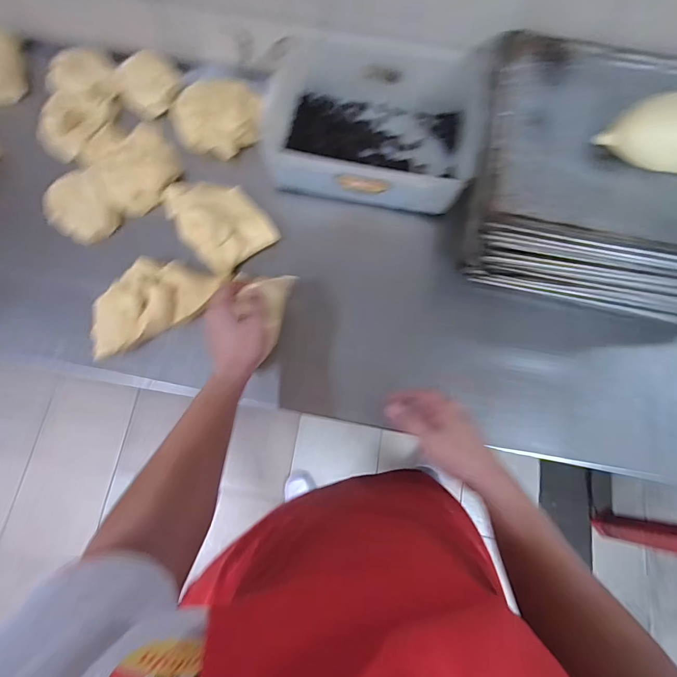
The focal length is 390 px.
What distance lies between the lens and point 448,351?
67.8 centimetres

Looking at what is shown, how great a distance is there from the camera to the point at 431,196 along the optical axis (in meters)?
0.65

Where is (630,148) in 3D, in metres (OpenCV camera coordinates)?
(0.409, -0.265, 0.549)

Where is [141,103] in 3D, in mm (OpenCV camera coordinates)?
(-377, -449, 750)

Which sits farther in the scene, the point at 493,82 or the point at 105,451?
the point at 105,451

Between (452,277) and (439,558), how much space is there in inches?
17.93

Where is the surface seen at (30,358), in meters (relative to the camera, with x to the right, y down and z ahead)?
(-1.204, 0.078, 1.534)

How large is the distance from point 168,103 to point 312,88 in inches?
10.96

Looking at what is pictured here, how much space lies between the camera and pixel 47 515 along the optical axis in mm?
1445

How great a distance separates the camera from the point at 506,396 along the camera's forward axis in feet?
2.14

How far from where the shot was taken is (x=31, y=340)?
1.51 metres

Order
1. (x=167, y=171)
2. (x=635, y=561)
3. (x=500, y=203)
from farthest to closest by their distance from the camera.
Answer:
(x=635, y=561) > (x=167, y=171) > (x=500, y=203)

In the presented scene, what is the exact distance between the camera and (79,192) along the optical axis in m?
0.65

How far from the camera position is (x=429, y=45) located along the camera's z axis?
0.66m

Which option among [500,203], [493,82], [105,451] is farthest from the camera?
[105,451]

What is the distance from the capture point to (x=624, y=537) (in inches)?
51.39

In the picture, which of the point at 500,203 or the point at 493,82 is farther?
the point at 493,82

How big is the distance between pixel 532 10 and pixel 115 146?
2.310ft

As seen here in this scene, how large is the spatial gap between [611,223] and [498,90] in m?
0.26

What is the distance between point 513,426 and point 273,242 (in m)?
0.51

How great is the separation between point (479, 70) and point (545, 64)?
0.347ft

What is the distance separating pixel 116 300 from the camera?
61.3 cm

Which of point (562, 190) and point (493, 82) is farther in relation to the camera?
point (493, 82)
